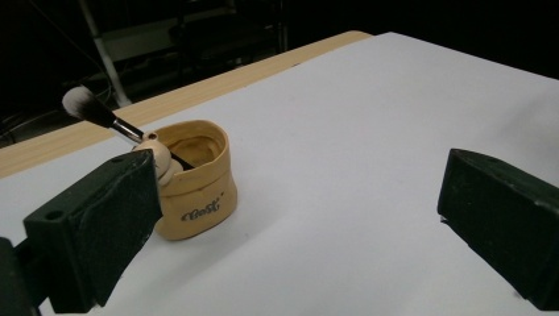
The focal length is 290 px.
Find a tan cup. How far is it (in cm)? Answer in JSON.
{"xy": [198, 194], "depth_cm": 22.3}
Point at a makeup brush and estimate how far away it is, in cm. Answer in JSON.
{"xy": [82, 104], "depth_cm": 19.4}
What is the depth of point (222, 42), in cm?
120.3
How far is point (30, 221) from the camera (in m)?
0.05
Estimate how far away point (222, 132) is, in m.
0.24
